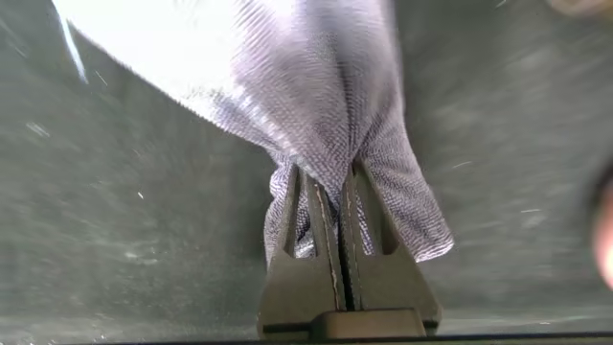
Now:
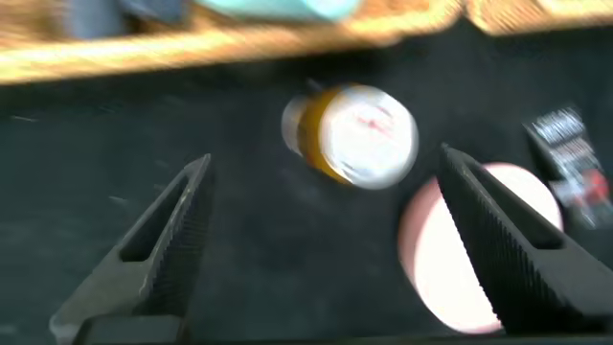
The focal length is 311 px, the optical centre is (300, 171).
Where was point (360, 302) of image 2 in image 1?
[489, 254]
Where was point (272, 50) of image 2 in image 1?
out of view
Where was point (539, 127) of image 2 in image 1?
out of view
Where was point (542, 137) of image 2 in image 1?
out of view
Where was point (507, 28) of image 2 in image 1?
out of view
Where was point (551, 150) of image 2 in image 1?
out of view
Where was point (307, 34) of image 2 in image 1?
out of view
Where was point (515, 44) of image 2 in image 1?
out of view
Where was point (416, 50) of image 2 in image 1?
out of view
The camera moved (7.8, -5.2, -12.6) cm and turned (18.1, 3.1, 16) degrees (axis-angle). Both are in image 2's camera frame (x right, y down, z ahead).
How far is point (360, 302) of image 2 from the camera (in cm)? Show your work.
Same point in image 1: (489, 254)
Lens distortion: small
Without the rotation = (489, 254) rotated by (-18.1, -3.1, -16) degrees = (518, 304)
Parallax in x = 518 − 360 = 158 px
Pixels from centre = 518 − 300 = 218 px
Depth = (focal length × move right − pixels from centre × move ahead) / parallax = (311 × 7.8 − 218 × (-12.6)) / 158 = (2425.8 − (-2746.8)) / 158 = 5172.6 / 158 = 32.7 cm
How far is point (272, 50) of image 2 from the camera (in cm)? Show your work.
Same point in image 1: out of view, so can't triangulate
Depth by eye ≈ 25.5 cm
